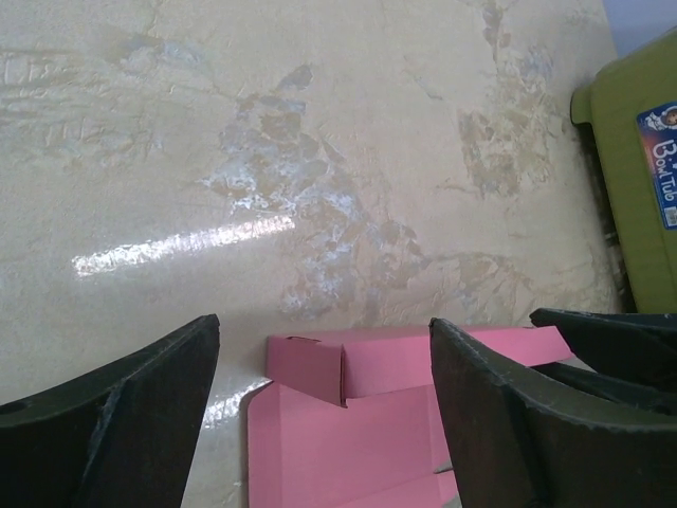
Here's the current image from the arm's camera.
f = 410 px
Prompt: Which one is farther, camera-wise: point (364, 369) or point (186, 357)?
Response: Point (364, 369)

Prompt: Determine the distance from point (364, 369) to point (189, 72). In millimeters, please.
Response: Approximately 194 mm

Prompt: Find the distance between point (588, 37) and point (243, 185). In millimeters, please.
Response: Approximately 533 mm

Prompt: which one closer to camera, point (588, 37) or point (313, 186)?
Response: Point (313, 186)

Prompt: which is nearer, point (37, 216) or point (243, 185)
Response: Point (37, 216)

